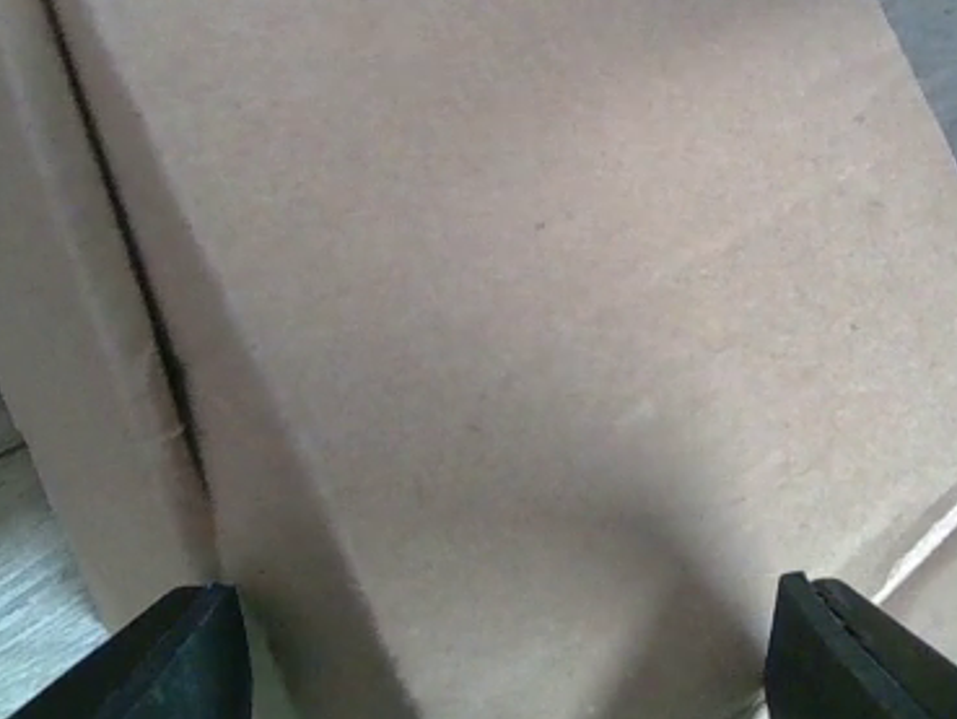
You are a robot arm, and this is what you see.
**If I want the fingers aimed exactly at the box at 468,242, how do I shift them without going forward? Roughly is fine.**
Left 0 cm / up 3 cm.

